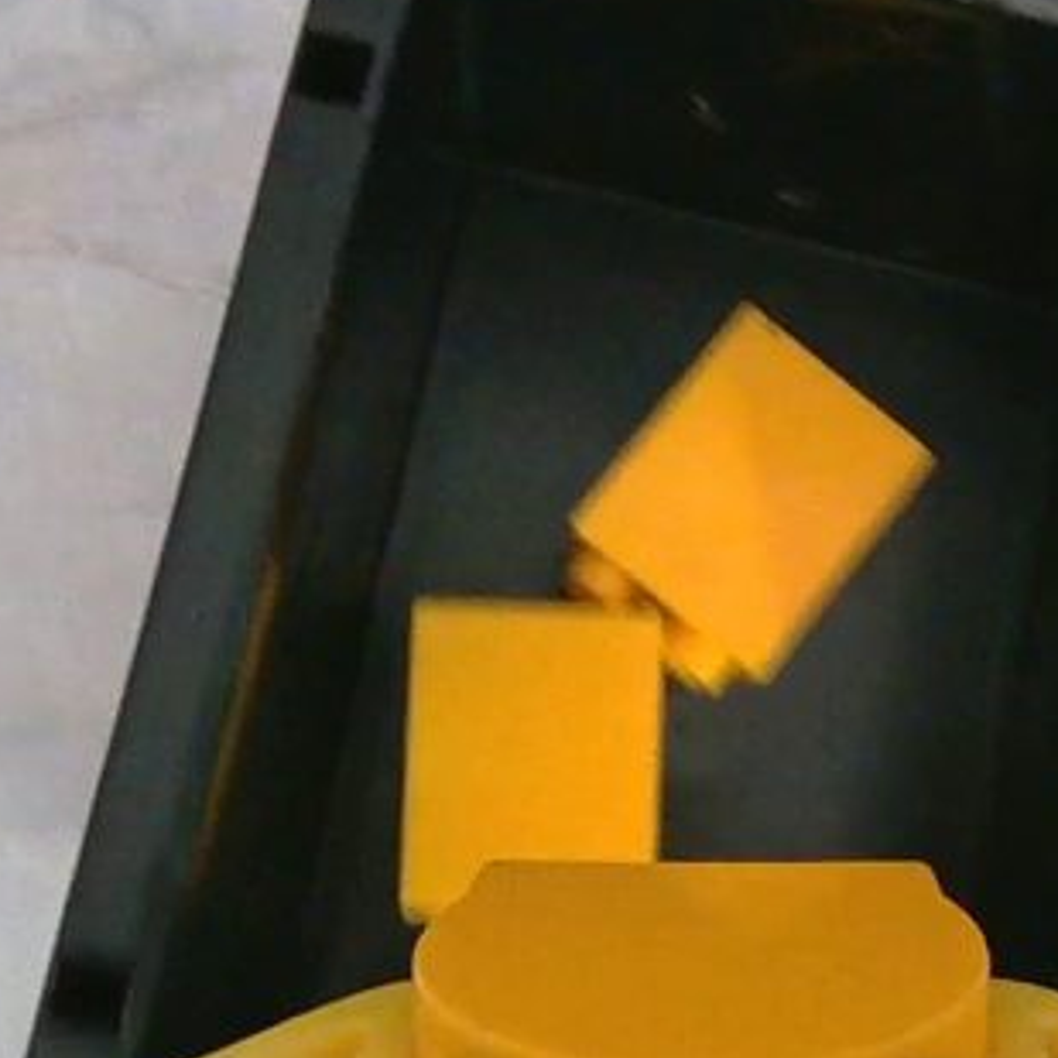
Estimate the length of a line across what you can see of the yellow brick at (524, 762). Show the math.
Real span ≈ 3.1 cm
Edges: (409, 758), (659, 768)
Span in pixels = √((659 − 409)² + (768 − 758)²) = 250 px
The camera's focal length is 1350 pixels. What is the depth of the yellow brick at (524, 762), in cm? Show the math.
Distance from the camera = focal length × real span ÷ span in pixels = 1350 × 3.1 ÷ 250 = 16.7 cm
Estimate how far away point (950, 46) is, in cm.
14.8
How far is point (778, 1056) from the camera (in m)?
0.066
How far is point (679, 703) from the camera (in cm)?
20.3
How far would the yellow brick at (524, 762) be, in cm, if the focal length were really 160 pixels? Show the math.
Distance from the camera = focal length × real span ÷ span in pixels = 160 × 3.1 ÷ 250 = 2.0 cm
